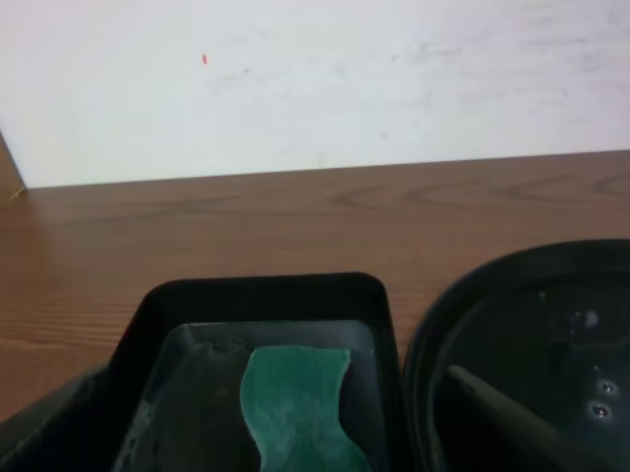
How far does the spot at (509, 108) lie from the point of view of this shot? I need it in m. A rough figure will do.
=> 0.56
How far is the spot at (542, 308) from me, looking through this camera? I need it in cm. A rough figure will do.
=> 34
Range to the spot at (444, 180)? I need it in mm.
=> 556
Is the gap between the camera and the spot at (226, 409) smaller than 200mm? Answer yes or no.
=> No.
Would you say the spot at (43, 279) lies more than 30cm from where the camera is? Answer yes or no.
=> Yes.
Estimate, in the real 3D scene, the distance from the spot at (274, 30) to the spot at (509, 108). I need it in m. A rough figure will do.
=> 0.31
